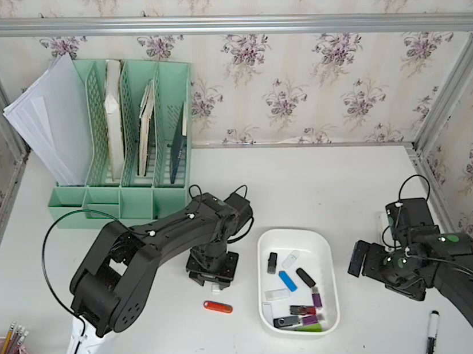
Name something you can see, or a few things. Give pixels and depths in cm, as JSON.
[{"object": "white book in organizer", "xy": [112, 104], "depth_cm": 94.0}, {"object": "white paper stack", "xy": [51, 114], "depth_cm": 96.5}, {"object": "beige notebook in organizer", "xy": [145, 137], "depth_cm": 104.3}]
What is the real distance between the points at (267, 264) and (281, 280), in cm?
4.9
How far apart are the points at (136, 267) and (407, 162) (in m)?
0.965
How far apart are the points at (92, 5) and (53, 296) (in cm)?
70.7
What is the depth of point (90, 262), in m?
0.576
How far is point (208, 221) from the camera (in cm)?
69.1
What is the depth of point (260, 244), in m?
0.954
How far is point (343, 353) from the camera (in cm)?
86.1
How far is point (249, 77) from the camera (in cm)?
111.7
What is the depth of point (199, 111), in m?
1.192
